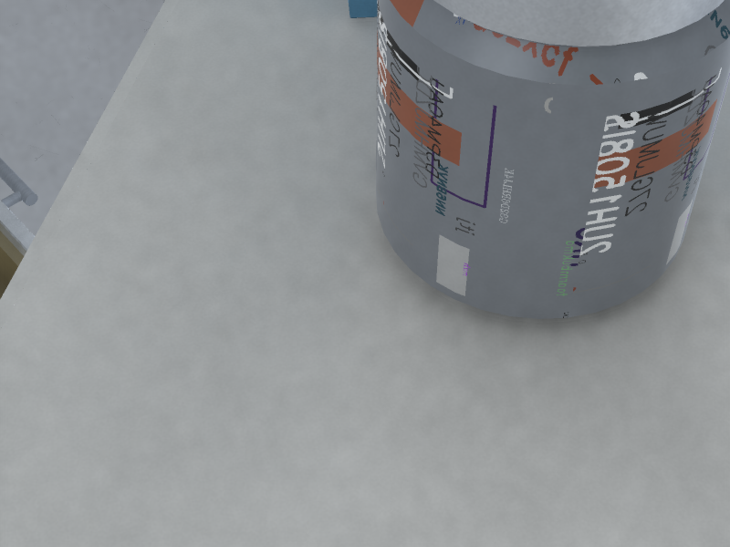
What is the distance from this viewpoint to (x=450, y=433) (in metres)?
0.292

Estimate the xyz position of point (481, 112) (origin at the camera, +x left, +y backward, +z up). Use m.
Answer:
(-0.024, -0.261, 0.033)

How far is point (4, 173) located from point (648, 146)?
81.1cm

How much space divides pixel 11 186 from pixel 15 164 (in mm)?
226

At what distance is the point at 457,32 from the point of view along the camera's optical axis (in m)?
0.254

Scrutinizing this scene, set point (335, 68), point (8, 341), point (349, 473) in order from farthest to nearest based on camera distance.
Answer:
point (335, 68) > point (8, 341) > point (349, 473)

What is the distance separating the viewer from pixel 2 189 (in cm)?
119.1

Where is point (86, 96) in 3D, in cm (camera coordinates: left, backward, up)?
(27.6, -127.3, 17.5)

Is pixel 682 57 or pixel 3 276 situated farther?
pixel 3 276

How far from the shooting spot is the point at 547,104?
254mm

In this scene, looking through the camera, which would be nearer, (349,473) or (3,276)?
(349,473)

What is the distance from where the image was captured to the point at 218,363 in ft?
0.999

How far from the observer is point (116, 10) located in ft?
4.458

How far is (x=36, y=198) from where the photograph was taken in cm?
99.2

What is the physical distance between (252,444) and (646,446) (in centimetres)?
8.9

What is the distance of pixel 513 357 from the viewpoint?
1.002 ft

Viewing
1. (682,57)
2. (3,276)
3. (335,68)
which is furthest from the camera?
(3,276)

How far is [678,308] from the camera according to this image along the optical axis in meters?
0.315

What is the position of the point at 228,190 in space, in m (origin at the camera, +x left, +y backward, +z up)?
(0.036, -0.341, 0.022)

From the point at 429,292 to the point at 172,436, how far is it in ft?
0.239

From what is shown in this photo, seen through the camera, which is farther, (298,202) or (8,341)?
(298,202)

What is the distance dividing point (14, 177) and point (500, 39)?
805 millimetres
